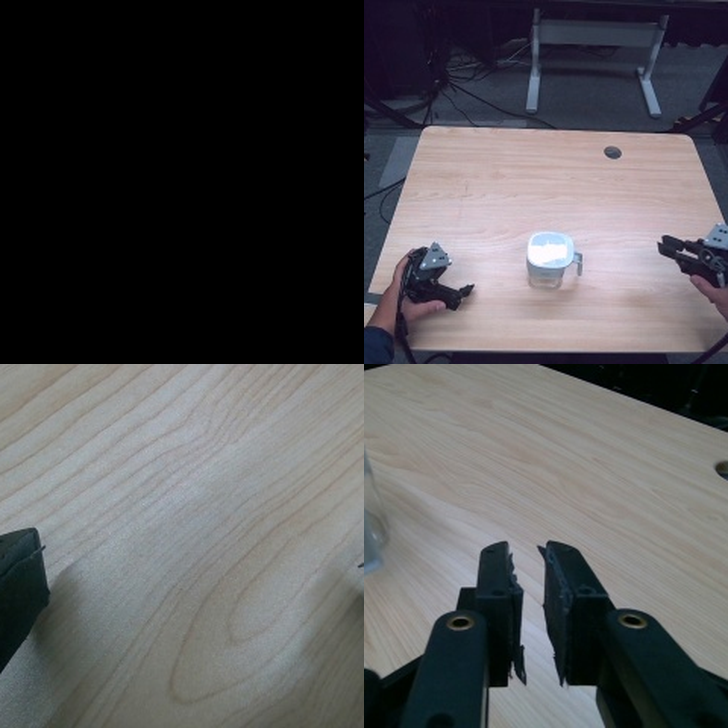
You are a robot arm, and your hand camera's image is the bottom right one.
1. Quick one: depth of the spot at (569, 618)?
Roughly 8.0 centimetres.
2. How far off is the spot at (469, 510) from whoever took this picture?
Around 30.6 centimetres.
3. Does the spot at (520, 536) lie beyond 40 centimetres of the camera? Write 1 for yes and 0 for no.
0
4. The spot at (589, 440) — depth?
Maybe 41.8 centimetres.
